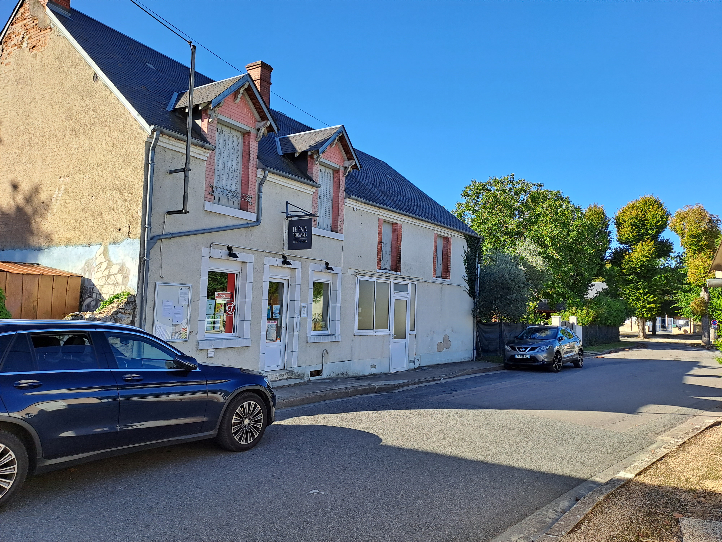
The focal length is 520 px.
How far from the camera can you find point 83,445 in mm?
4883

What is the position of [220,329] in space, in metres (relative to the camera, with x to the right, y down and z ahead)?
(-2.96, 1.22, 10.98)

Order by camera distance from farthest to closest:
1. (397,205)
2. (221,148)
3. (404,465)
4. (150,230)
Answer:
(397,205) > (221,148) > (150,230) > (404,465)

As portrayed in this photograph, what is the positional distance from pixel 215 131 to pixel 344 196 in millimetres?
4303

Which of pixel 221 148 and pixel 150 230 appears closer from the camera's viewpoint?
pixel 150 230

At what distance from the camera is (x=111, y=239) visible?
977 centimetres

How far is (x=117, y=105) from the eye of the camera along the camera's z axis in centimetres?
994

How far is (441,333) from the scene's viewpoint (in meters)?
18.6

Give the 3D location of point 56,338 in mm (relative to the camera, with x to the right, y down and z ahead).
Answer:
(-2913, 645, 5004)

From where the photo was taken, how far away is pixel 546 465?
6406 mm

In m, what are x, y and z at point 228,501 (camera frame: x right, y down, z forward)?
(-1.21, 2.11, 4.78)

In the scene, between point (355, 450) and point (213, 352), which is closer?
point (355, 450)

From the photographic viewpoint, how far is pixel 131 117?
31.9 ft

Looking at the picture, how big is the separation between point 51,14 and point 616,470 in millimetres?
13306

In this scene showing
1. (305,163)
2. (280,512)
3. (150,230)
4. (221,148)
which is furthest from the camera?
(305,163)

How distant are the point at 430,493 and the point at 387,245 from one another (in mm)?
11573

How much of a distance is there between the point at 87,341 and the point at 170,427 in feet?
4.15

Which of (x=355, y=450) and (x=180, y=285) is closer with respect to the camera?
(x=355, y=450)

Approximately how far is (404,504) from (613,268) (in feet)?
160

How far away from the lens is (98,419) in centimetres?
500

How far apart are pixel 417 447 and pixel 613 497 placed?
2.56 m

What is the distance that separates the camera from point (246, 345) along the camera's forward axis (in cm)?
1117

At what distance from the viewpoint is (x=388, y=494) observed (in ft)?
16.8
